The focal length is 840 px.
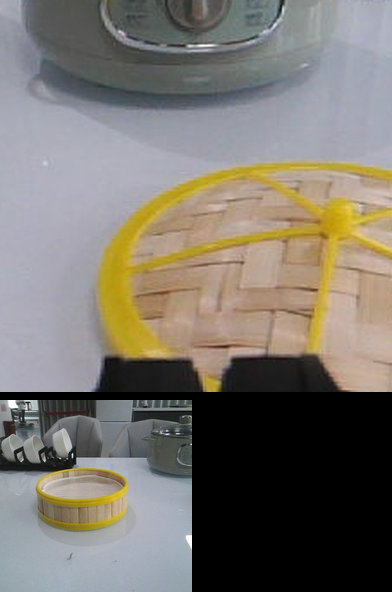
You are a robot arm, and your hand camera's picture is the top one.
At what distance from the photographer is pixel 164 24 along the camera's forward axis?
21.75 inches

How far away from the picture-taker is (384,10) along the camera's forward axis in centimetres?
81.0

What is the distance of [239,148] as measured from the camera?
55.4cm

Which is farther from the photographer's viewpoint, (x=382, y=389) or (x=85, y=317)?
(x=85, y=317)

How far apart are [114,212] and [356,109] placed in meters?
0.223

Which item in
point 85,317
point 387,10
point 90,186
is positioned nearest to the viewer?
point 85,317

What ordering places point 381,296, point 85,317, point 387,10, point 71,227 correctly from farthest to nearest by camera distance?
point 387,10 > point 71,227 > point 85,317 > point 381,296

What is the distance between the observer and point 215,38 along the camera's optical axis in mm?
561

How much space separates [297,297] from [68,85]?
338mm

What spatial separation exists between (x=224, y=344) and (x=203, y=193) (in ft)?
0.431

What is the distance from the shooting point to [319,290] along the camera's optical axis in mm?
361

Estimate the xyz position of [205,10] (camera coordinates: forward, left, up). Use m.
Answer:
(0.547, -0.006, 0.119)

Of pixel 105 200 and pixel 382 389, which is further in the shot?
pixel 105 200

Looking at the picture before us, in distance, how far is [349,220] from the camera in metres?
0.393

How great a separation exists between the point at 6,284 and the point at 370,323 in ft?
0.593

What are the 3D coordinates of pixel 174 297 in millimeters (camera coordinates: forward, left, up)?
(371, 9, -45)

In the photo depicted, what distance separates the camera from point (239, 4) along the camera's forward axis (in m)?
0.555

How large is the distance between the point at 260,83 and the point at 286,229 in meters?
0.237

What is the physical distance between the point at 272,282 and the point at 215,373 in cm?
5.2

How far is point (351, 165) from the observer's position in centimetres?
49.7

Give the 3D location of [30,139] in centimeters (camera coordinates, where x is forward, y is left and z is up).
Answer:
(55.8, 10.9, 3.7)

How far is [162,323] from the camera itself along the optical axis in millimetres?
360
